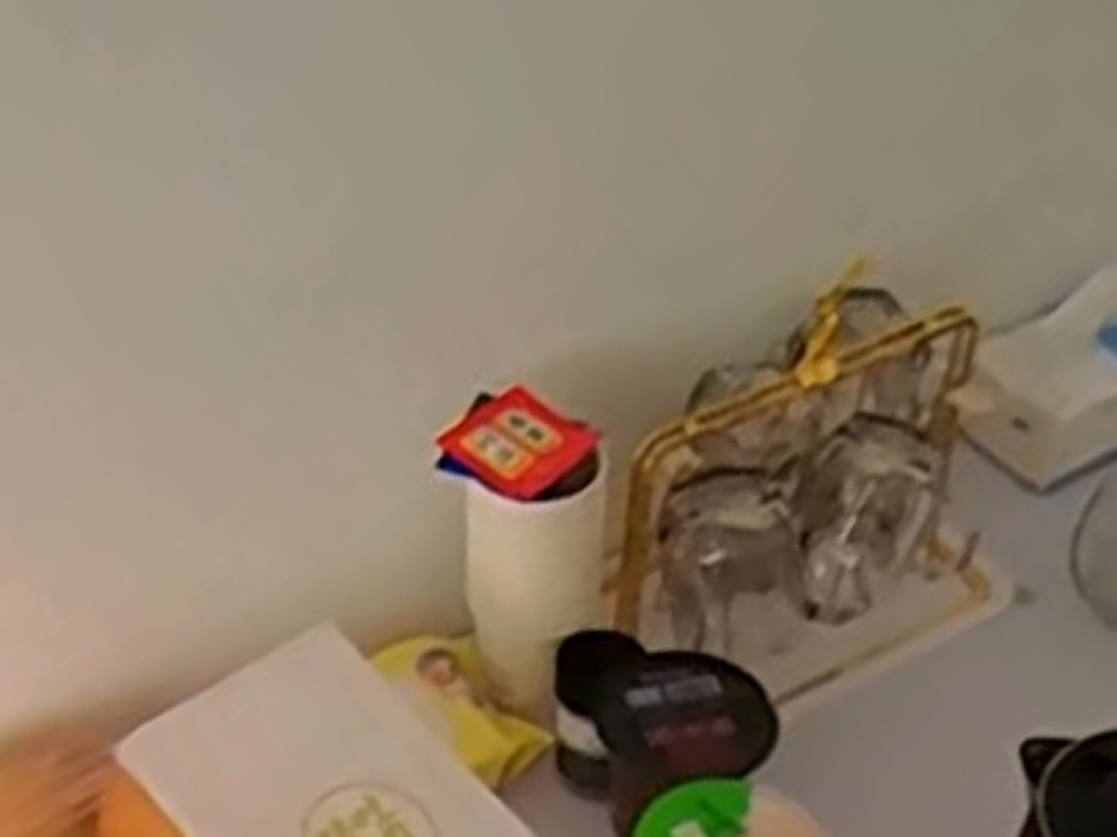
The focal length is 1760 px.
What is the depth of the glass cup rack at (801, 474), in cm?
100.7
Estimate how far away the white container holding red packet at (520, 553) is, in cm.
97.3
